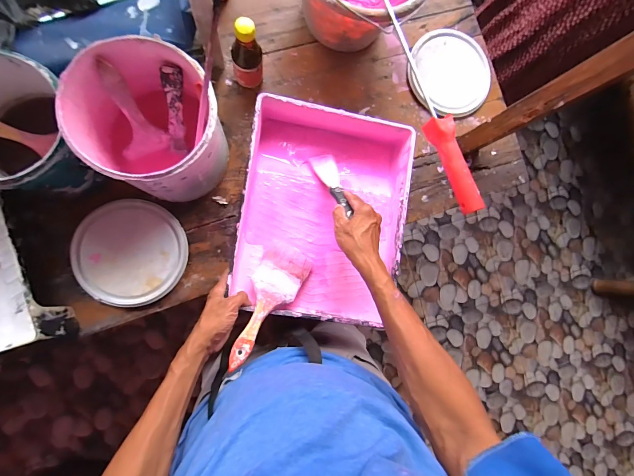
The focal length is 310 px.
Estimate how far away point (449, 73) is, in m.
0.642
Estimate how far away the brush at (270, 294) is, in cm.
48.1
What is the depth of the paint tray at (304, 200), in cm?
55.7
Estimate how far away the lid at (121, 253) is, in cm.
53.8
